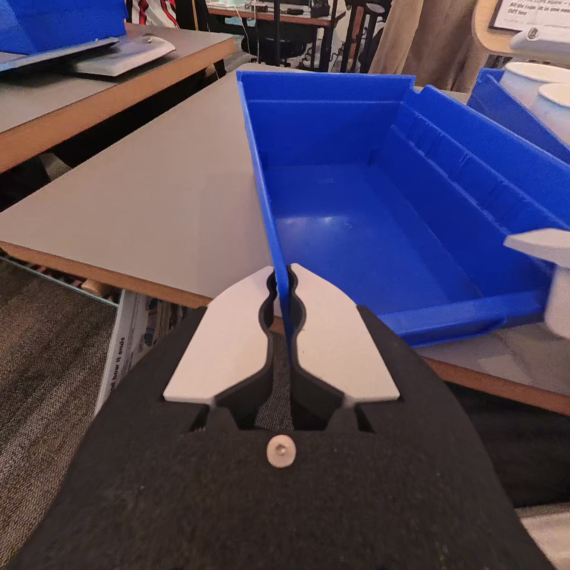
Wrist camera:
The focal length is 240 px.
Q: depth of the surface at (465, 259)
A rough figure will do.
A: The surface at (465, 259) has a depth from the camera of 9 inches.
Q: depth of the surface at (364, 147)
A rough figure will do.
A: The surface at (364, 147) has a depth from the camera of 13 inches.
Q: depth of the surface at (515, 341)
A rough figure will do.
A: The surface at (515, 341) has a depth from the camera of 8 inches.
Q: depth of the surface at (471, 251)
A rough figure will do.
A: The surface at (471, 251) has a depth from the camera of 9 inches.
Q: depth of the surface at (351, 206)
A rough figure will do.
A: The surface at (351, 206) has a depth from the camera of 11 inches.
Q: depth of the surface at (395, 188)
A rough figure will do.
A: The surface at (395, 188) has a depth from the camera of 12 inches.
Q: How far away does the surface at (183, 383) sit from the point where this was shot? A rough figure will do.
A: The camera sees the surface at (183, 383) at a depth of 3 inches.
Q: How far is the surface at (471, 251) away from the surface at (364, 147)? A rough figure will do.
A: The distance from the surface at (471, 251) to the surface at (364, 147) is 8 inches.
